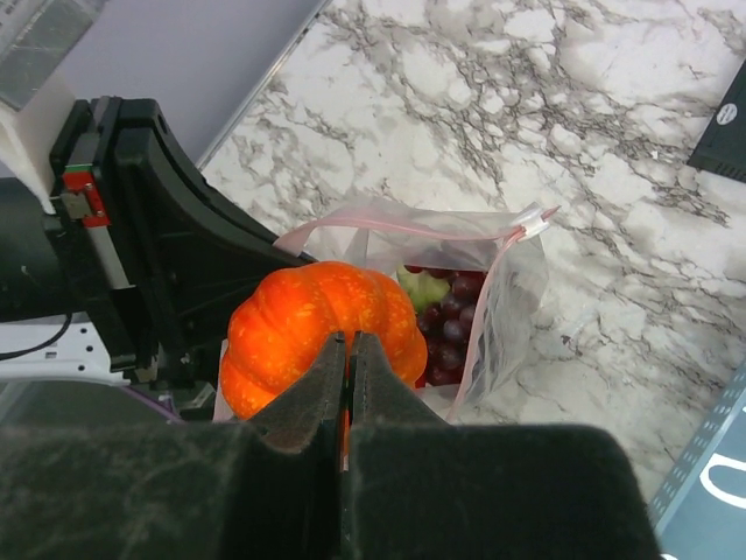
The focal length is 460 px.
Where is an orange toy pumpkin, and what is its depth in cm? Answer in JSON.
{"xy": [281, 327], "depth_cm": 15.3}
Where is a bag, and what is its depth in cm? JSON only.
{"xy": [343, 236], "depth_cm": 22.3}
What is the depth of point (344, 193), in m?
0.56
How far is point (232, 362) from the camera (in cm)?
16.3
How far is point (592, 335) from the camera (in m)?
0.43
